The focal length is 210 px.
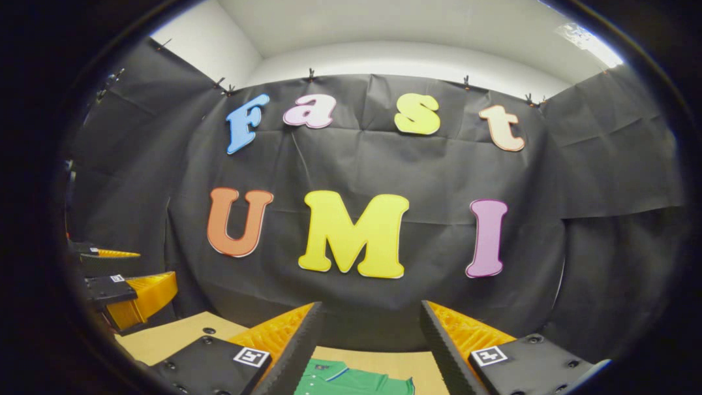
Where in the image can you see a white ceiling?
(407, 19)

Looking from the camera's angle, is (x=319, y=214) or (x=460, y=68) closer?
(x=319, y=214)

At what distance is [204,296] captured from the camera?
0.635 m

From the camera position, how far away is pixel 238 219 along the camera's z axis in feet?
2.358

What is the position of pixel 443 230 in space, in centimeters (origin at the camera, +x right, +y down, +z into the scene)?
(30.8, 12.1, 64.3)

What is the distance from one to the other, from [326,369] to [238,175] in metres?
0.876

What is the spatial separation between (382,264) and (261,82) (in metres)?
1.514

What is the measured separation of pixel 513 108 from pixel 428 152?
0.761m

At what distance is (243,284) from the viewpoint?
0.635 meters

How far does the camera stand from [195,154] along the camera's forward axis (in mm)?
801

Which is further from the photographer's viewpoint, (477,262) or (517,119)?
(517,119)

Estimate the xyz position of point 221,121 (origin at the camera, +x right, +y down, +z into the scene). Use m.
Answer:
(-0.717, -0.484, 0.920)

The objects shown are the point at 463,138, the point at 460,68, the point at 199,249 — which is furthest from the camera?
the point at 460,68

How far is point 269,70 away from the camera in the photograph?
122.7cm

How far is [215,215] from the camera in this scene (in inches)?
28.79

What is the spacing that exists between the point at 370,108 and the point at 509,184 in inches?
28.10

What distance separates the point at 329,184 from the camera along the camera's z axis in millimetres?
745

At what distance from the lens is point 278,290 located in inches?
24.75
